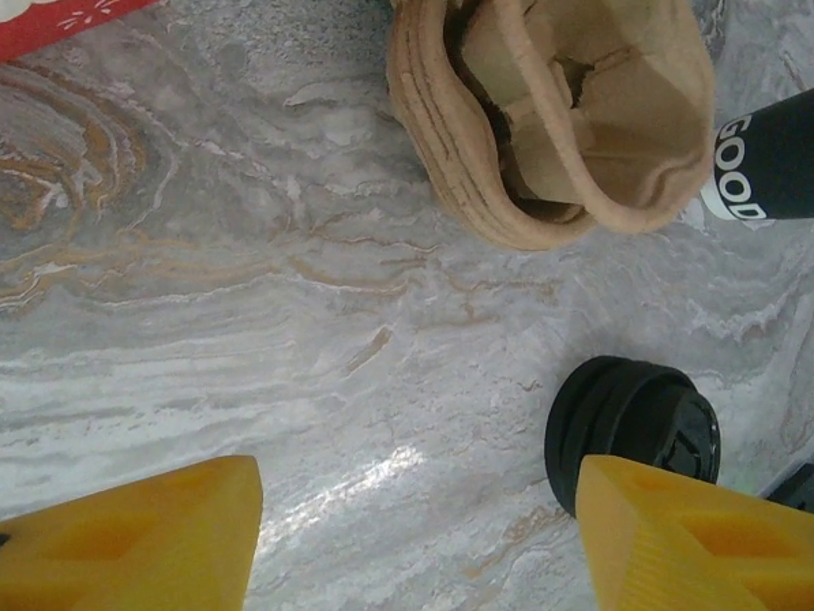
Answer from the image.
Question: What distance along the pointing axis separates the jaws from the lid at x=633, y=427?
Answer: approximately 5 inches

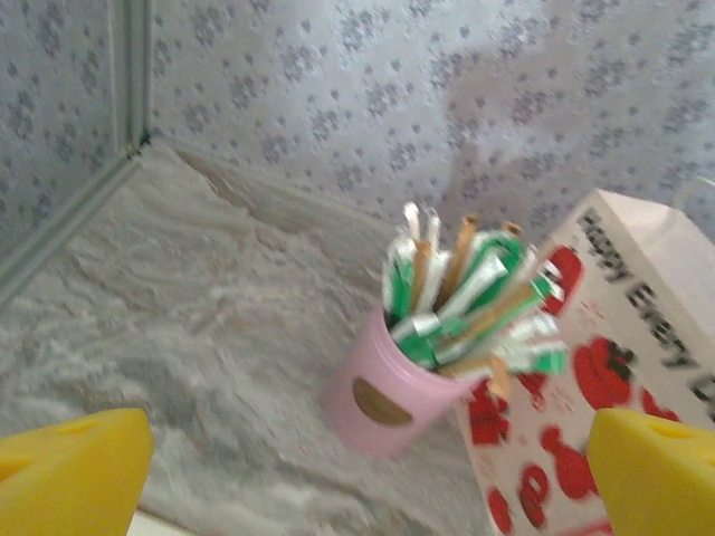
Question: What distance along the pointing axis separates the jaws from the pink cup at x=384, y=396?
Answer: approximately 8 inches

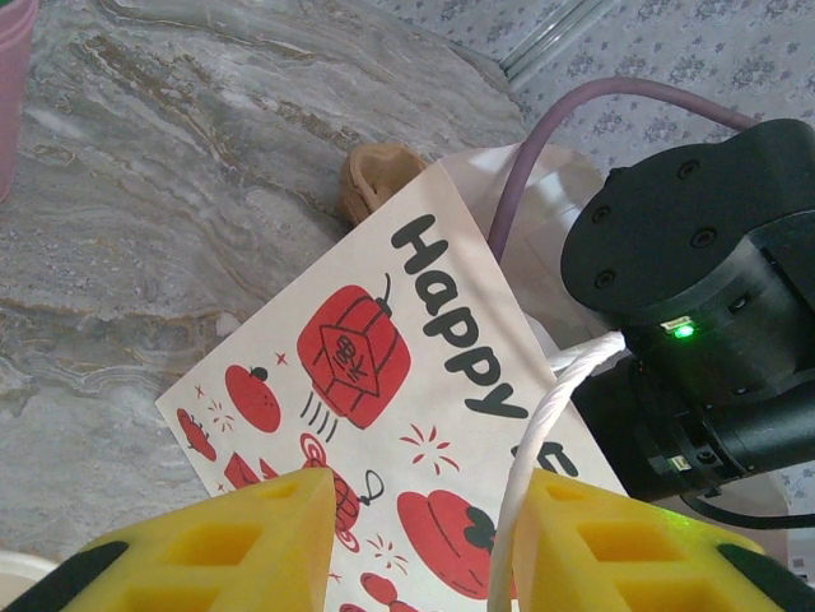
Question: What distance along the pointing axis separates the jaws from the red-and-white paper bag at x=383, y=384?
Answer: approximately 3 inches

